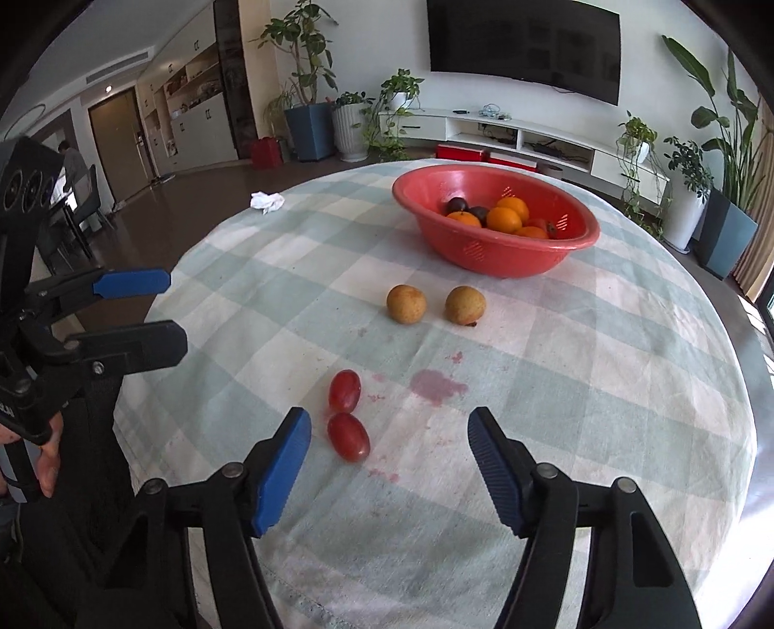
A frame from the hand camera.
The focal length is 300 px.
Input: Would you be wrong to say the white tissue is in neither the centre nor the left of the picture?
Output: Yes
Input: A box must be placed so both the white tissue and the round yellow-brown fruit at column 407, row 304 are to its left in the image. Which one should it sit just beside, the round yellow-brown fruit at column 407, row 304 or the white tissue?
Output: The round yellow-brown fruit
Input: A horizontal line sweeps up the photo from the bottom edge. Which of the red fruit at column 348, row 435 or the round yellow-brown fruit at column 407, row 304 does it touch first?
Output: The red fruit
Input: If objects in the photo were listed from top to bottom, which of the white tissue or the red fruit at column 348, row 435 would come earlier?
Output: The white tissue
